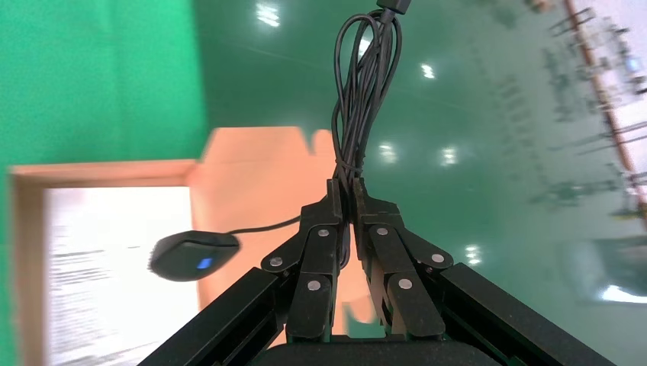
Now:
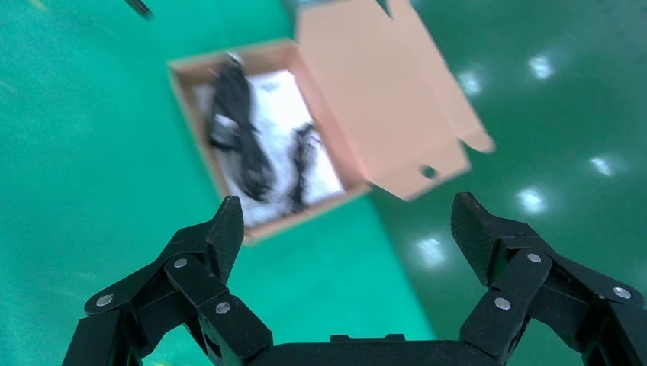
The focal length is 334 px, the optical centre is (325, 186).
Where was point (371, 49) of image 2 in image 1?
[281, 187]
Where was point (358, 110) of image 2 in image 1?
[245, 259]
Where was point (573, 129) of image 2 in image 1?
hidden
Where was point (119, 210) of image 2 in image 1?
out of view
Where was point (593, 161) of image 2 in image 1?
hidden
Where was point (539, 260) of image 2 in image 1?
on the gripper
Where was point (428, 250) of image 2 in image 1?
out of view
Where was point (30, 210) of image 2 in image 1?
out of view
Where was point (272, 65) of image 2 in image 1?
[164, 178]
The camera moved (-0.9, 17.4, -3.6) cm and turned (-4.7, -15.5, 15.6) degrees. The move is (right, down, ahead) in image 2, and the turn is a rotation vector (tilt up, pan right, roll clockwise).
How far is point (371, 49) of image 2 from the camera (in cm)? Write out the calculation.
In image 1: (281, 187)
Lens distortion: small
Without the rotation = (281, 187) rotated by (4.7, 15.5, -15.6) degrees = (369, 159)
Shift in y = 159 - 49 = 110 px
Pixels from centre = 159 - 186 = -27 px
Depth = (focal length × move down - pixels from centre × move ahead) / shift = (334 × 17.4 - (-27) × (-3.6)) / 110 = (5811.6 - 97.2) / 110 = 5714.4 / 110 = 51.9 cm
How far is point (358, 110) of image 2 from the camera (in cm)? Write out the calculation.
In image 1: (245, 259)
Lens distortion: small
Without the rotation = (245, 259) rotated by (4.7, 15.5, -15.6) degrees = (354, 236)
Shift in y = 236 - 110 = 126 px
Pixels from centre = 236 - 186 = 50 px
Depth = (focal length × move down - pixels from centre × move ahead) / shift = (334 × 17.4 - 50 × (-3.6)) / 126 = (5811.6 - (-180)) / 126 = 5991.6 / 126 = 47.6 cm
